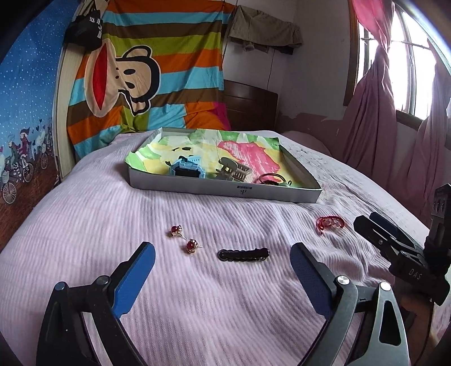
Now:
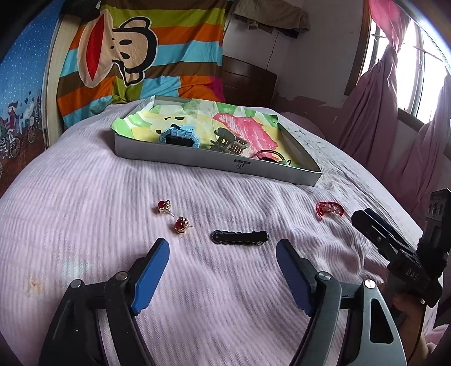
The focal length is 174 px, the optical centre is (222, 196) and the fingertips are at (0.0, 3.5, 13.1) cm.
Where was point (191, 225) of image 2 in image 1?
[201, 246]
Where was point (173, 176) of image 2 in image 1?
[183, 204]
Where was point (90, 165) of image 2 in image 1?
[110, 195]
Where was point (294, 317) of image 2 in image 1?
[295, 322]
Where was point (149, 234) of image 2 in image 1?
[164, 254]
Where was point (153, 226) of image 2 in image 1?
[167, 247]
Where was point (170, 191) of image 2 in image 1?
[181, 218]
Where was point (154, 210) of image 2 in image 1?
[167, 234]
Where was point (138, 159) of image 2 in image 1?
[151, 189]
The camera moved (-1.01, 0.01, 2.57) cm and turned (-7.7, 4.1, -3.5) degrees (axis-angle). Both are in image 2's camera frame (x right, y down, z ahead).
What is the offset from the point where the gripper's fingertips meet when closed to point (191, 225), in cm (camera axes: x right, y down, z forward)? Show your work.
Match in image 1: (201, 246)
Lens distortion: small
Without the rotation = (201, 246) rotated by (7.7, -4.1, 3.5) degrees = (187, 220)
Disparity in y = 220 - 225 = -5 px, too small to triangulate
Estimated depth ~ 15.5 cm
Right of the camera = (x - centre x) * depth / focal length = (191 - 222) * 15.5 / 174 = -2.8 cm
Down from the camera = (y - centre y) * depth / focal length = (225 - 196) * 15.5 / 174 = 2.6 cm
Offset = (right, down, depth) - fingertips = (-2.8, 2.6, 15.5) - (0.0, 3.5, 13.1) = (-2.8, -0.9, 2.4) cm
Between the fingers? no
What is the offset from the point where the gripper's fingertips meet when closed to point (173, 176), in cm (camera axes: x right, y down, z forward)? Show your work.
Match in image 1: (183, 204)
Lens distortion: small
Without the rotation = (183, 204) rotated by (7.7, -4.1, 3.5) degrees = (170, 178)
Disparity in x = 170 - 173 = -3 px, too small to triangulate
Estimated depth ~ 19.9 cm
Right of the camera ~ -5.8 cm
Down from the camera ~ -2.3 cm
Offset = (right, down, depth) - fingertips = (-5.8, -2.3, 19.9) - (0.0, 3.5, 13.1) = (-5.8, -5.8, 6.8) cm
Between the fingers? no
